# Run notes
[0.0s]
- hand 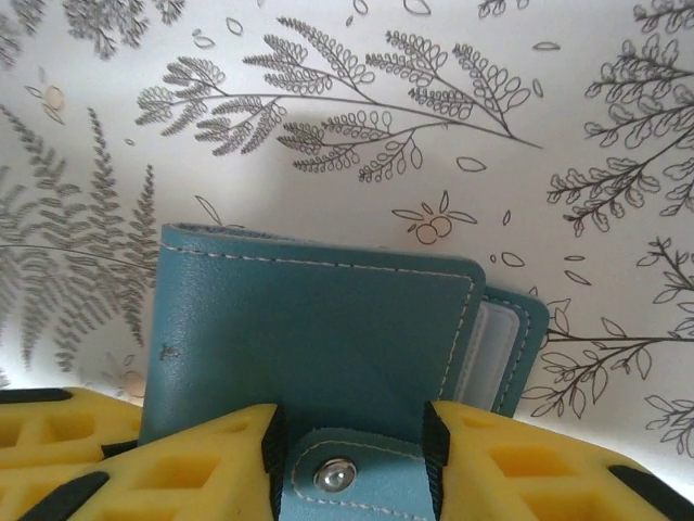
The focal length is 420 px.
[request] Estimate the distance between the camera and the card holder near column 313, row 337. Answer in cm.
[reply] 8.6 centimeters.
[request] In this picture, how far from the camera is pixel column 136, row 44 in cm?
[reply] 12.1 centimeters.
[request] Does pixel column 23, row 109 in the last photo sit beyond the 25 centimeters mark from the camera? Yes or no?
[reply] No.
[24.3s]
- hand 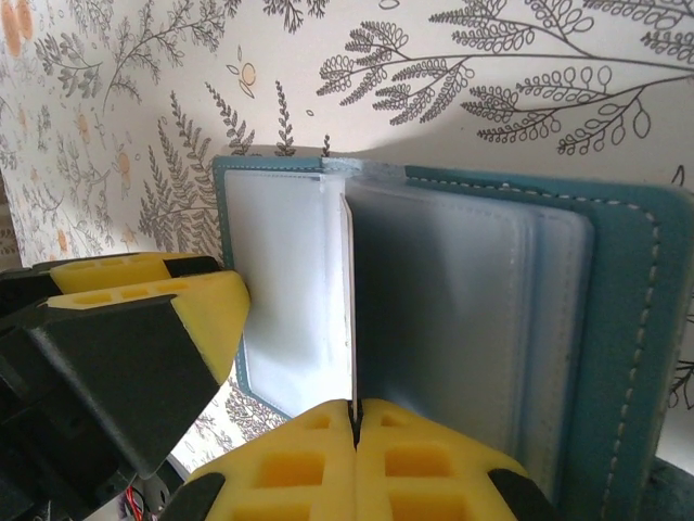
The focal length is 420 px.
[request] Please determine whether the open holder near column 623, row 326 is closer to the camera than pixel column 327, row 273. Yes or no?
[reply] Yes.
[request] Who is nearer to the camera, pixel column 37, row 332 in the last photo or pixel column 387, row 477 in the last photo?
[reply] Pixel column 387, row 477 in the last photo.
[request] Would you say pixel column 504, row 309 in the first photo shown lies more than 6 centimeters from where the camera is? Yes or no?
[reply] Yes.
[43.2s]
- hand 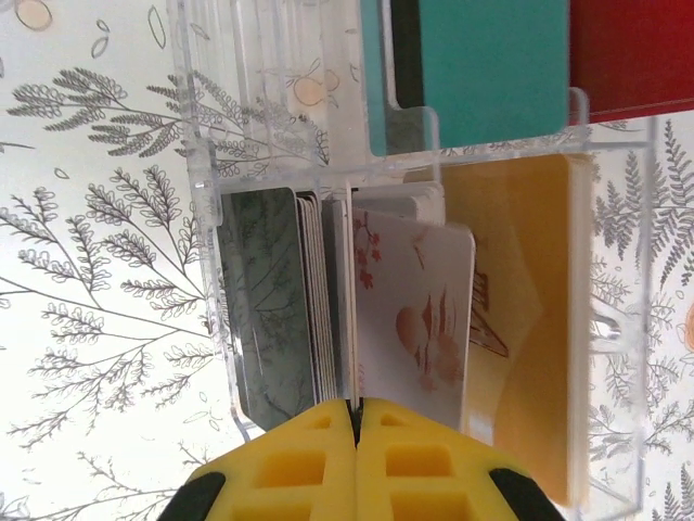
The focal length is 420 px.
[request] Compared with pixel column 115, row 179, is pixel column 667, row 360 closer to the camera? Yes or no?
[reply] No.
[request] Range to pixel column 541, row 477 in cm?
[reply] 10.6 centimeters.
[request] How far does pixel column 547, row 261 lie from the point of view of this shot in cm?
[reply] 9.5 centimeters.
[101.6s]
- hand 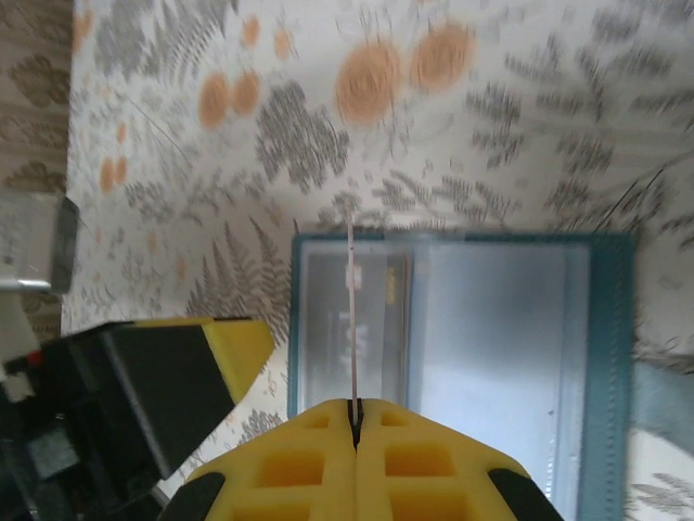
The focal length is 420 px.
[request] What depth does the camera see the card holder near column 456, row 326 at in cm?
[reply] 17.1 centimeters.
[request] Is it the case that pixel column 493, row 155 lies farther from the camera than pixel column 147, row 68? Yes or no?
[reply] No.
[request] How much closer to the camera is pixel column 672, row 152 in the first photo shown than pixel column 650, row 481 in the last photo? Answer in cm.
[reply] 5.1 centimeters.
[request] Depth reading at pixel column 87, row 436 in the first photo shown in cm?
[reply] 10.0 centimeters.
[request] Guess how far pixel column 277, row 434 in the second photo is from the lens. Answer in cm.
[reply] 7.4 centimeters.
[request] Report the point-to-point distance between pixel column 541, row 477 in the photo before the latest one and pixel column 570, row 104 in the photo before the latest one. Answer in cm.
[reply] 9.1 centimeters.
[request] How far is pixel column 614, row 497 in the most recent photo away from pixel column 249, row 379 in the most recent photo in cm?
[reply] 13.7 centimeters.
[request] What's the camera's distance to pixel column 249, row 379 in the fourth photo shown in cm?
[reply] 17.7 centimeters.
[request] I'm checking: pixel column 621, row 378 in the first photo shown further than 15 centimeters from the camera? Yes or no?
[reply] No.
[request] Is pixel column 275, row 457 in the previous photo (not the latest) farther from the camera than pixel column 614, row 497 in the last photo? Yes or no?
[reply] No.
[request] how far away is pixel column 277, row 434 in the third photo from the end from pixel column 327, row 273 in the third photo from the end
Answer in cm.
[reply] 6.9 centimeters.
